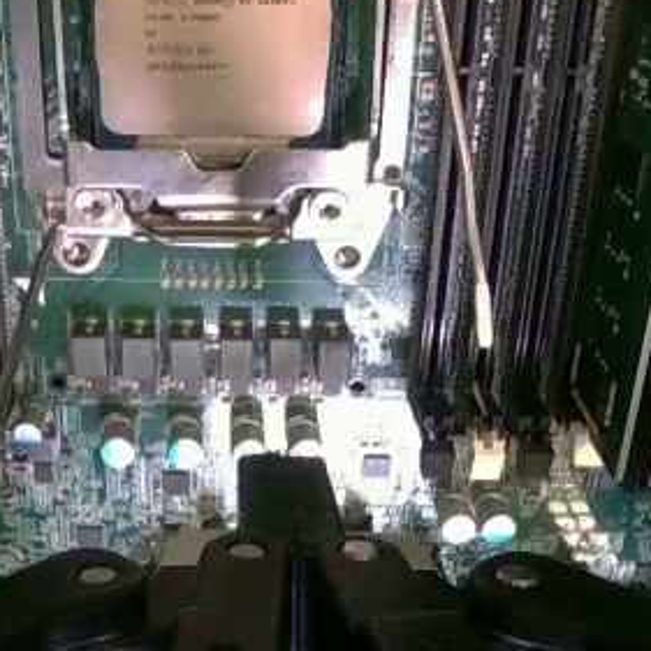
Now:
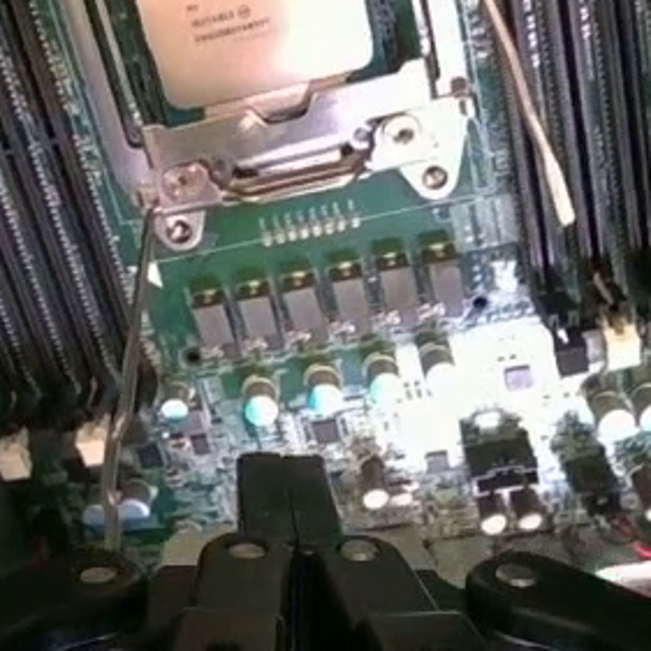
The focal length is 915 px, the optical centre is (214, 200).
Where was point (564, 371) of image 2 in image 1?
[426, 471]
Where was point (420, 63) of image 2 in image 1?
[365, 145]
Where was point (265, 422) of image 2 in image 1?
[117, 463]
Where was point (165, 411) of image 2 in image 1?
[18, 432]
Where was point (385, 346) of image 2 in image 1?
[255, 410]
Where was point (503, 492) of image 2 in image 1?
hidden
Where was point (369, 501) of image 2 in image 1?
hidden
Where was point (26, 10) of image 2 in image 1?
out of view
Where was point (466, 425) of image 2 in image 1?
hidden
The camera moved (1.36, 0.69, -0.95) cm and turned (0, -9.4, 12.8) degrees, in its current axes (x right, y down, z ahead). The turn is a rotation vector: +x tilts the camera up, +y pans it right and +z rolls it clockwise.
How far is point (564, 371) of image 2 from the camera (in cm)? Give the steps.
Match in image 1: (426, 471)
Lens distortion: small
Corrected for the turn = (426, 471) rotated by (0, 9.4, -12.8) degrees = (650, 413)
Parallax in x = 650 − 564 = 86 px
Pixels from centre = 650 − 214 = 436 px
Depth = (focal length × move right − pixels from centre × move ahead) ÷ parallax = (915 × 1.36 − 436 × (-0.95)) ÷ 86 = (1244.4 − (-414.2)) ÷ 86 = 1658.6 ÷ 86 = 19.3 cm
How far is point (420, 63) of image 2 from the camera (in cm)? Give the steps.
Match in image 1: (365, 145)
Lens distortion: small
Corrected for the turn = (365, 145) rotated by (0, 9.4, -12.8) degrees = (507, 92)
Parallax in x = 507 − 420 = 87 px
Pixels from centre = 507 − 214 = 293 px
Depth = (focal length × move right − pixels from centre × move ahead) ÷ parallax = (915 × 1.36 − 293 × (-0.95)) ÷ 87 = (1244.4 − (-278.35)) ÷ 87 = 1522.75 ÷ 87 = 17.5 cm
